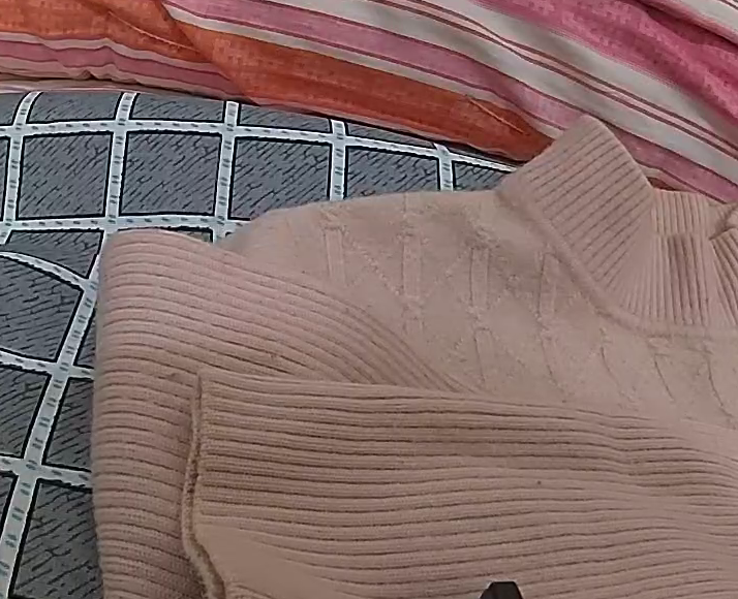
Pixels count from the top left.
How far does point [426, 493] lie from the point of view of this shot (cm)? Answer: Maybe 12.9 cm.
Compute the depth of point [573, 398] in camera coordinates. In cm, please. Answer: Point [573, 398] sits about 19.2 cm away.
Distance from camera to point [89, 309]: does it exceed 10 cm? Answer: yes
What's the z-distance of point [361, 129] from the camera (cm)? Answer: 25.4 cm or so.
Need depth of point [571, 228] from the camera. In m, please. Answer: Approximately 0.232 m.
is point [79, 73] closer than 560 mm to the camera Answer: yes
